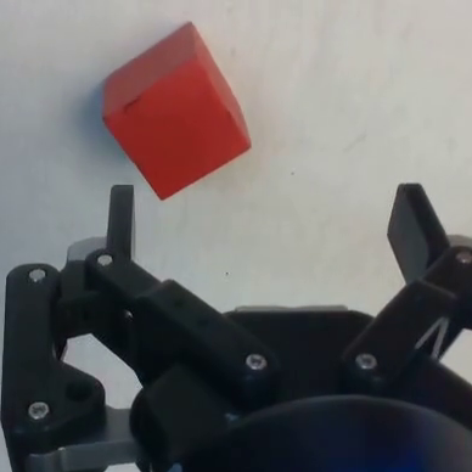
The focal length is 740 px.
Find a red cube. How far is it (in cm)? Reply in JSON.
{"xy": [170, 110], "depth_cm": 32.4}
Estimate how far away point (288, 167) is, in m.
0.398
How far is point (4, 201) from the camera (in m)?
0.403
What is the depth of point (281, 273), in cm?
43.8
